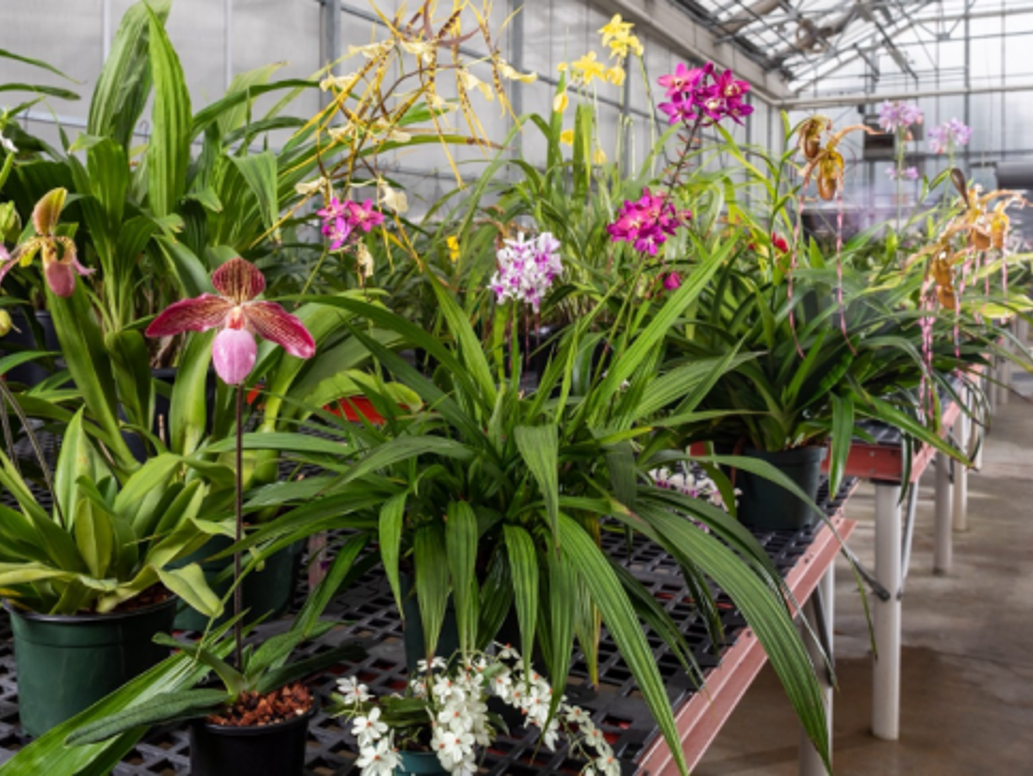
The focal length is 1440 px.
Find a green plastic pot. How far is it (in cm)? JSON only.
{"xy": [82, 659], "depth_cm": 118.7}
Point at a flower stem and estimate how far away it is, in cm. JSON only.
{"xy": [237, 534], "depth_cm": 111.3}
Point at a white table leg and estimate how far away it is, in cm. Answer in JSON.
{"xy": [889, 612], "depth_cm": 294.6}
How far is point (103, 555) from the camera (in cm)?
124.7
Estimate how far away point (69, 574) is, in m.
1.207
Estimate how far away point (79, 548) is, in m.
1.247
